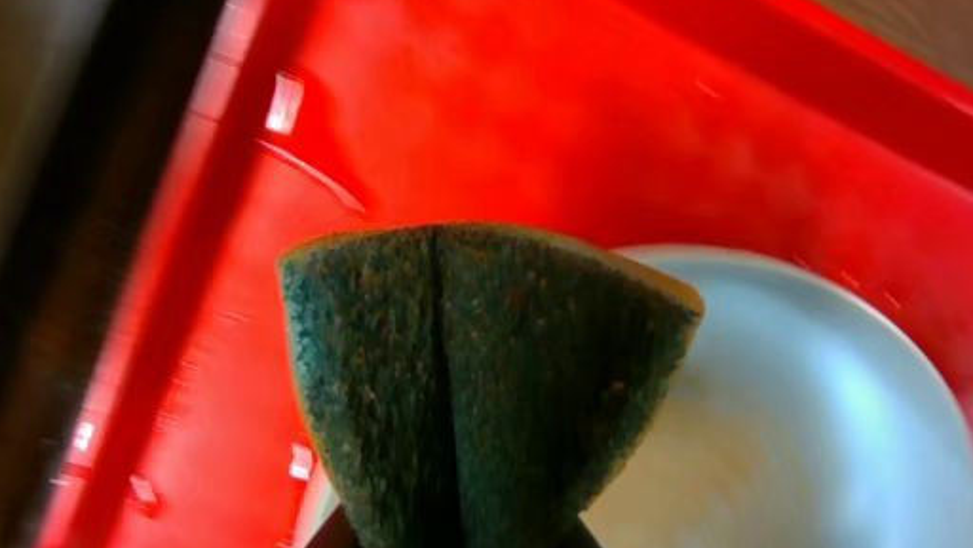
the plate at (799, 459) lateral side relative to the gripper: right
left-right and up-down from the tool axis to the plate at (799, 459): right: 4.0 inches, down: 2.1 inches
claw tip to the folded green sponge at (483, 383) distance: 1.5 inches
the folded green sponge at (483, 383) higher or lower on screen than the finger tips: higher
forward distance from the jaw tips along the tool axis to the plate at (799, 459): 2.8 inches
